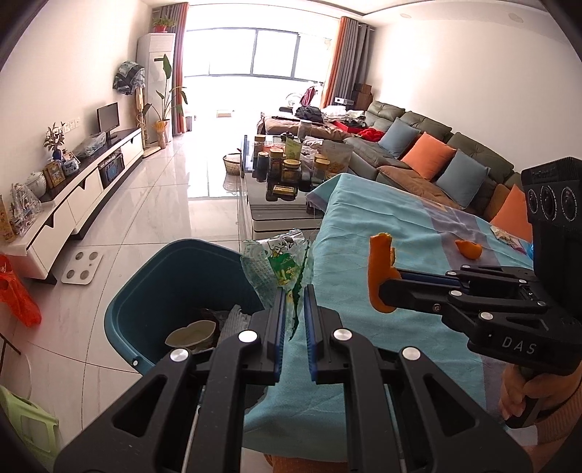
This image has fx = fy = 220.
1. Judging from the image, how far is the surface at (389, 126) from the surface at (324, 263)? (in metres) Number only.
2.64
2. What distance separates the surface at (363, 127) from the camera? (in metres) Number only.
2.54
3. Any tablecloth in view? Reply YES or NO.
YES
